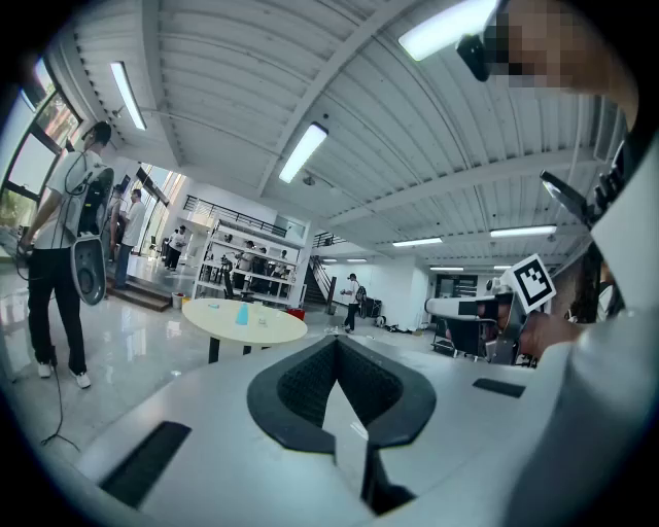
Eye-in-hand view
Pixel (379, 251) is how far from the table at (270, 329) in meters?
Answer: 5.01
From this vantage point, how far off is pixel (191, 231) in meters?
Answer: 6.22
So how far is pixel (461, 152) from pixel (403, 259) in meters?
Answer: 4.61
Depth of the table at (270, 329) from the viewer in meters?
Answer: 1.00
Based on this photo, what's the distance between pixel (276, 131) and pixel (269, 212) in meters?
Answer: 7.43
Given pixel (276, 131) and pixel (379, 251), return the one closer to the camera.
Answer: pixel (276, 131)
Is it pixel (269, 212) or pixel (461, 152) that's closer to the camera?
Answer: pixel (461, 152)
